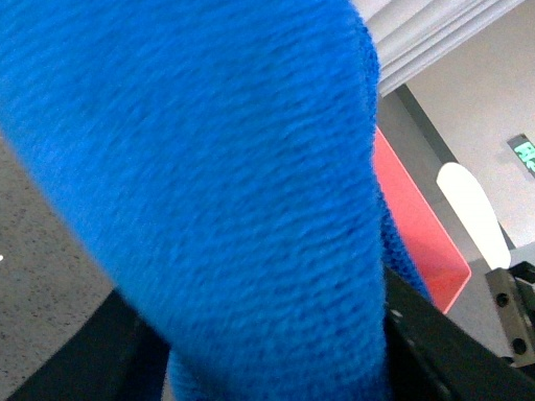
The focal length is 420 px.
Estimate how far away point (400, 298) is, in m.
0.074
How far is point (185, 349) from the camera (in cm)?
6.8
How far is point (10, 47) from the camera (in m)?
0.062
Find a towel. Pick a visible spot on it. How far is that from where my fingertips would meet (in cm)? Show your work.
Where the fingertips would meet: pixel (245, 244), depth ~ 10.2 cm
Towel: pixel (188, 130), depth ~ 6.0 cm
Ahead = object depth - fingertip depth = 6.0 - 10.2 = -4.2 cm
Right of the fingertips ~ -1.2 cm
Down from the fingertips ~ -2.5 cm
Straight-line distance = sqrt(ahead**2 + right**2 + down**2) = sqrt((-4.2)**2 + (-1.2)**2 + (-2.5)**2) = 5.0 cm
